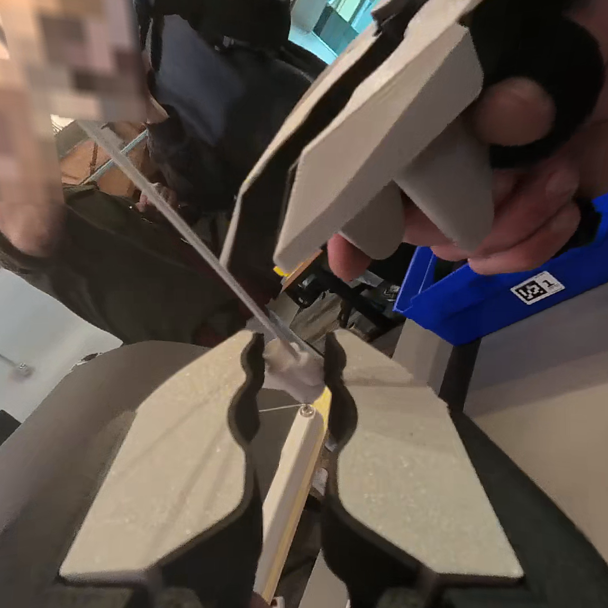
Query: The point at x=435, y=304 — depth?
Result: Roughly 51.0 cm
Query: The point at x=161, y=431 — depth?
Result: Roughly 8.3 cm
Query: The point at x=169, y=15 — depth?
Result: Roughly 113.2 cm
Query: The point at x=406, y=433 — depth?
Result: Roughly 8.5 cm
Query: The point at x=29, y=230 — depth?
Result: Roughly 88.0 cm
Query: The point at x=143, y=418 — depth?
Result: Roughly 8.7 cm
